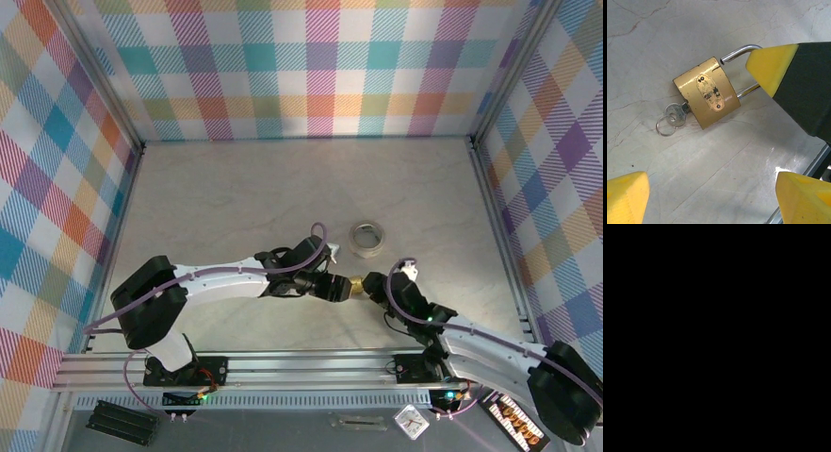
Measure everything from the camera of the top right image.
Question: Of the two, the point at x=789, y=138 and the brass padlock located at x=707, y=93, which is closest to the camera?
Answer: brass padlock located at x=707, y=93

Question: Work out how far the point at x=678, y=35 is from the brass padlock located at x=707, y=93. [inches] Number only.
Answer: 2.3

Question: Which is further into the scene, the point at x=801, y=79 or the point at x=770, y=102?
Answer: point at x=770, y=102

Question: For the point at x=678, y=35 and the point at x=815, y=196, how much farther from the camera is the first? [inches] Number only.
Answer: 3.5

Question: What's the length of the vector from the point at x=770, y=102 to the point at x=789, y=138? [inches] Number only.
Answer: 2.2

